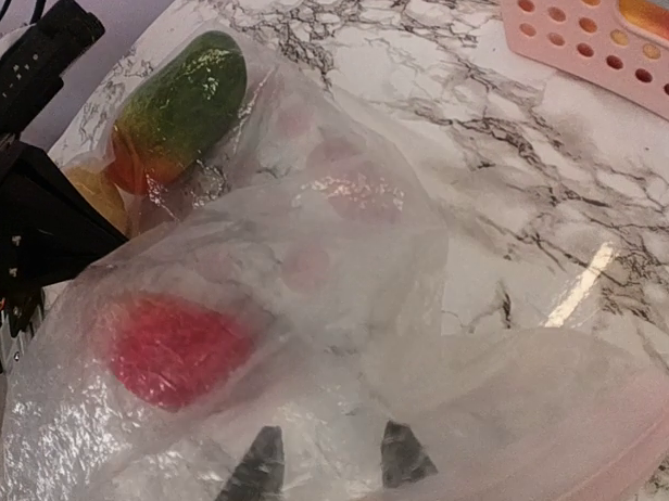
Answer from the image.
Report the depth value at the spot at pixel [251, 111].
roughly 23.1 cm

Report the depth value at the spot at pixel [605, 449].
roughly 9.8 cm

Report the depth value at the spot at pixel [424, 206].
roughly 16.1 cm

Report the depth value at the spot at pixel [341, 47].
roughly 21.9 cm

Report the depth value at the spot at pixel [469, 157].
roughly 15.9 cm

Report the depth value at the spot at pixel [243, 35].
roughly 27.4 cm

